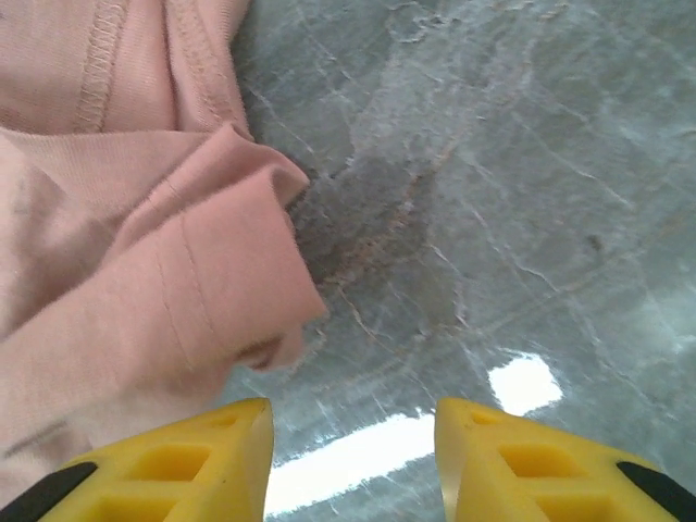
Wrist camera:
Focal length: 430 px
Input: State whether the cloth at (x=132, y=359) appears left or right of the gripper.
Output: Left.
